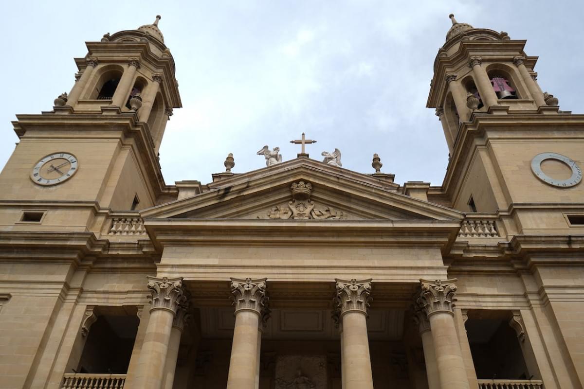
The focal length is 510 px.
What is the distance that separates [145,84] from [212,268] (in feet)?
44.7

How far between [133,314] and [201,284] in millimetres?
2774

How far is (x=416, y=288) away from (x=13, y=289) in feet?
41.1

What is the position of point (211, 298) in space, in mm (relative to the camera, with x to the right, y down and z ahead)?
(-2575, 3321, 16172)

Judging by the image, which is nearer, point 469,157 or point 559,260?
point 559,260

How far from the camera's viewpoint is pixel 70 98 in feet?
75.4

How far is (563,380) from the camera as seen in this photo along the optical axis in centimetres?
1403

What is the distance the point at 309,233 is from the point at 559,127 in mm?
12066

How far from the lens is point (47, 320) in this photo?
1512 centimetres

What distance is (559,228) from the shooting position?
1730 centimetres

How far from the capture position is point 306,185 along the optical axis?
17578 mm

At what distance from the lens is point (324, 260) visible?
15.8m

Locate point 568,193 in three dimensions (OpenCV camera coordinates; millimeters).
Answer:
(10099, -44, 18500)

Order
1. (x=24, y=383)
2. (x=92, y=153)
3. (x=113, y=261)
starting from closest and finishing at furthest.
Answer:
(x=24, y=383) → (x=113, y=261) → (x=92, y=153)

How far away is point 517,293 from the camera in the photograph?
1605 centimetres

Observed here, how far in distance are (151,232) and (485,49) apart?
19.1 m

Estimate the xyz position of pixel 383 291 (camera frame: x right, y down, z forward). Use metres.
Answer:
(2.83, 3.03, 15.71)

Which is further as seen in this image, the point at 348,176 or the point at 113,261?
the point at 348,176

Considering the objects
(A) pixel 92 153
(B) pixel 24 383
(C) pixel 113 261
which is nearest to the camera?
(B) pixel 24 383

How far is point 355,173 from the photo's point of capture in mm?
22516

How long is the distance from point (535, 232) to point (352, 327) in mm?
7510

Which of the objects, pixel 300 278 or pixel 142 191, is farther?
pixel 142 191

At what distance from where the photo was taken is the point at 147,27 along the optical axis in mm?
29562
